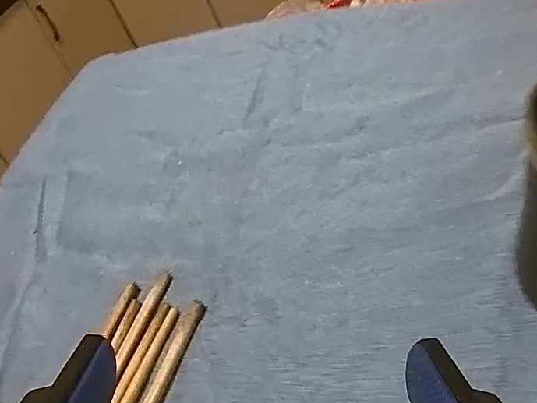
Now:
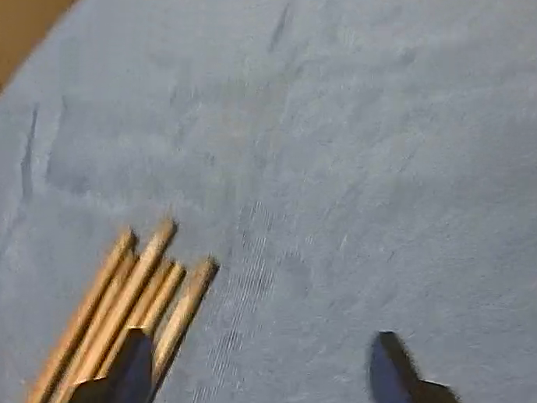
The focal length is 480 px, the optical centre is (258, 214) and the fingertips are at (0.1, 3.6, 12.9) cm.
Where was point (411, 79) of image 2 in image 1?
[365, 139]
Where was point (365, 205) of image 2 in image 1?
[324, 251]
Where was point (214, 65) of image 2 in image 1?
[197, 137]
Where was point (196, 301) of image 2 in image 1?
[188, 337]
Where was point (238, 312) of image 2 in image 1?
[222, 344]
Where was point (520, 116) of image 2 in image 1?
[456, 164]
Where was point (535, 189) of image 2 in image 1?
[468, 225]
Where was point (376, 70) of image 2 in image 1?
[336, 133]
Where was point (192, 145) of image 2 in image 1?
[181, 209]
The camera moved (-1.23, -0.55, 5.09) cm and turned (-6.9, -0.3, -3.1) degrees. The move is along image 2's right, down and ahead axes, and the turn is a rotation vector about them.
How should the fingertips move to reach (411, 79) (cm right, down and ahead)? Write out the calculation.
In image 1: (365, 139)
Lens distortion: too large to triangulate
Depth ≈ 26.3 cm
Right of the camera ≈ 9.0 cm
Down from the camera ≈ -7.9 cm
Offset = (right, down, depth) - fingertips = (9.0, -7.9, 26.3) - (0.1, 3.6, 12.9) = (8.9, -11.5, 13.4) cm
Between the fingers? no
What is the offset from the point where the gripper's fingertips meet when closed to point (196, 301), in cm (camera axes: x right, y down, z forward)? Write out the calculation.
In image 1: (188, 337)
Lens distortion: too large to triangulate
Depth ≈ 21.5 cm
Right of the camera ≈ -2.9 cm
Down from the camera ≈ 4.0 cm
Offset = (right, down, depth) - fingertips = (-2.9, 4.0, 21.5) - (0.1, 3.6, 12.9) = (-3.0, 0.4, 8.6) cm
Between the fingers? no
